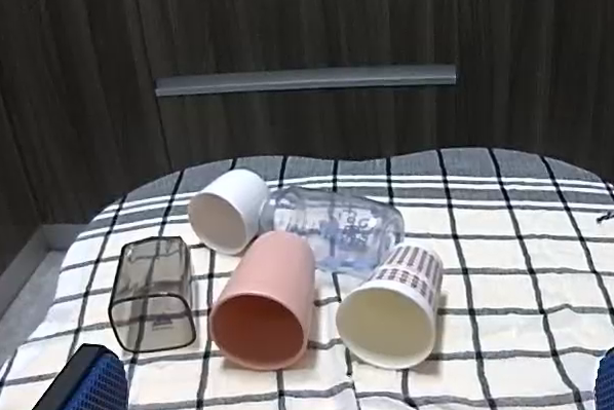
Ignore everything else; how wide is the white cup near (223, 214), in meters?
0.070
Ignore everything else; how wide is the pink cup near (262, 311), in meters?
0.068
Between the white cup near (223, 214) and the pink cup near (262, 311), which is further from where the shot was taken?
white cup
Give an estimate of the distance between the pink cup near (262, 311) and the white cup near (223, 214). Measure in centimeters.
14.9
